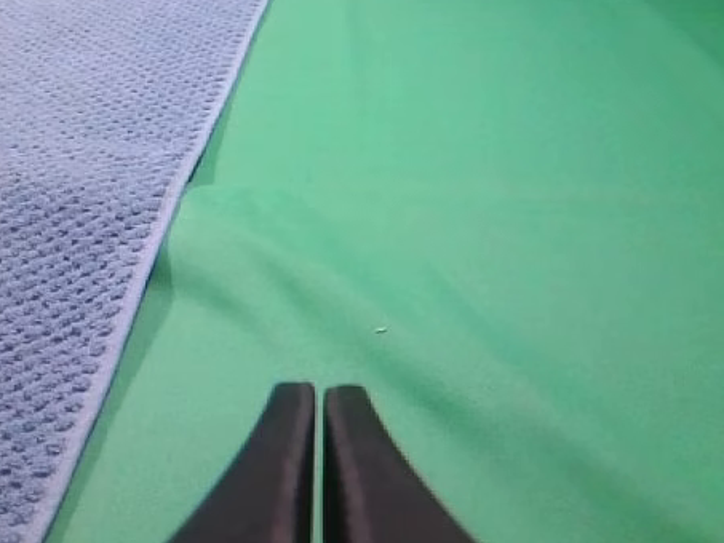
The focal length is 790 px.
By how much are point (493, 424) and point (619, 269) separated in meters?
0.105

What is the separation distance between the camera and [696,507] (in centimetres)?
26.3

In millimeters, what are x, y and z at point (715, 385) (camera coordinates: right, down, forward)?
(127, 41, 300)

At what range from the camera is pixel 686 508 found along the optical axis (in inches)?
10.34

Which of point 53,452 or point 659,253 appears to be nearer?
point 53,452

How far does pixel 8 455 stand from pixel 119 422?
0.037 metres

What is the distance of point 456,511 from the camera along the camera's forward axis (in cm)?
26.0

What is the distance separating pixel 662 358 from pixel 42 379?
0.233 meters

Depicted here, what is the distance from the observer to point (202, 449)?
0.274 meters

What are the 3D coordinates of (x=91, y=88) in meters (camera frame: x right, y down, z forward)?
(-0.164, -0.111, 0.465)

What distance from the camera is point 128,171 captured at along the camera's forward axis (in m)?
0.384

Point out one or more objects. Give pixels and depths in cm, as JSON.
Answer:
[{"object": "table covering", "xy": [283, 210], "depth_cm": 37.6}]

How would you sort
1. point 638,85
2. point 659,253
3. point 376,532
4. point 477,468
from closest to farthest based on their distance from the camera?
point 376,532, point 477,468, point 659,253, point 638,85

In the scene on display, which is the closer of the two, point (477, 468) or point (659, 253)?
point (477, 468)

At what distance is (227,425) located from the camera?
0.282 m

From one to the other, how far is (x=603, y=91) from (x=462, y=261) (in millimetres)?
179

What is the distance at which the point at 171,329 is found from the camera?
31.7 cm

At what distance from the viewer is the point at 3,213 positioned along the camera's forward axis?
35.8 cm
